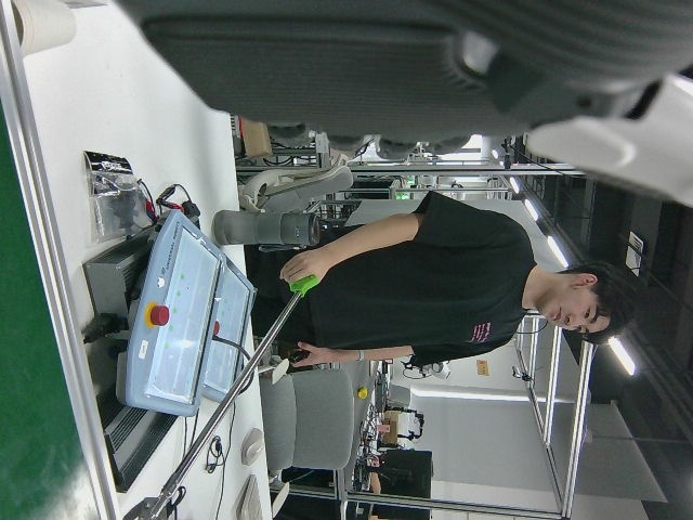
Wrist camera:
Checking: how far is the spot at pixel (x=216, y=387) from my camera right now? Give it in millimetres.
Answer:
951 mm
Tell me the distance between the spot at pixel (x=128, y=413) and the spot at pixel (x=204, y=481). Give it in millimetres.
Answer:
437 mm
Estimate the real-world distance between the spot at pixel (x=105, y=346) and the spot at pixel (x=547, y=18). Give it in millimetres.
Answer:
771 mm
